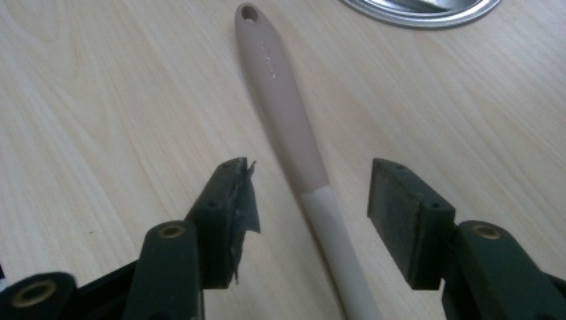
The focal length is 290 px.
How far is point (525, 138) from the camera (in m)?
0.168
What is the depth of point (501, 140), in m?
0.167
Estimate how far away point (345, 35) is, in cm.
18.6
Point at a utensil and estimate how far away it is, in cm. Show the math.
Pixel: (287, 126)
Endpoints: (285, 171), (321, 158)
Span in pixels = √((321 - 285)² + (171 - 158)²) = 38 px
True span ≈ 2.1 cm
Depth = focal length × true span / span in pixels = 290 × 2.1 / 38 = 16.0 cm
